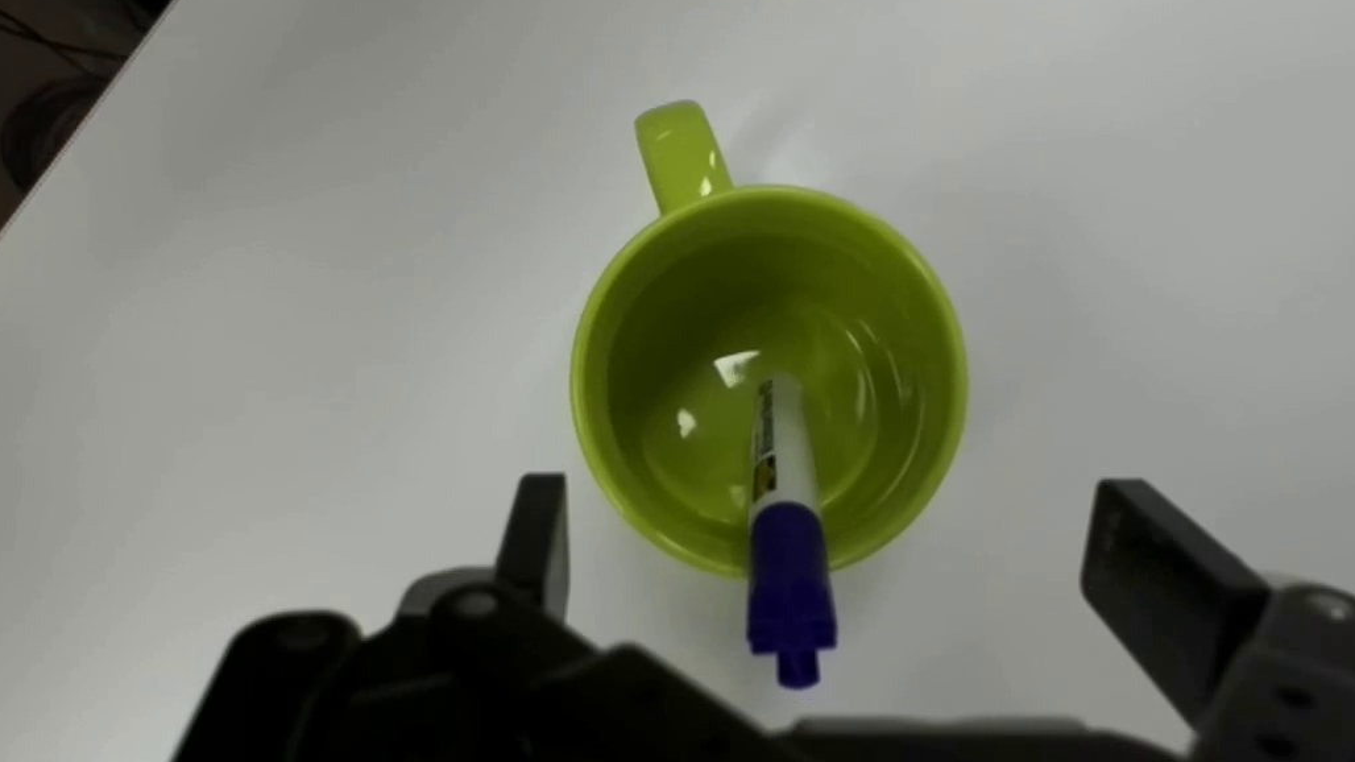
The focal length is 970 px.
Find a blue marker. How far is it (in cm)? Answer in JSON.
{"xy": [788, 605], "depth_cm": 17.1}
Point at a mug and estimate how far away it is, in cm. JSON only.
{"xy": [766, 285], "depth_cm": 27.2}
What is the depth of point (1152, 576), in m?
0.139
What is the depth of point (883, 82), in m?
0.308
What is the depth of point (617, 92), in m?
0.315
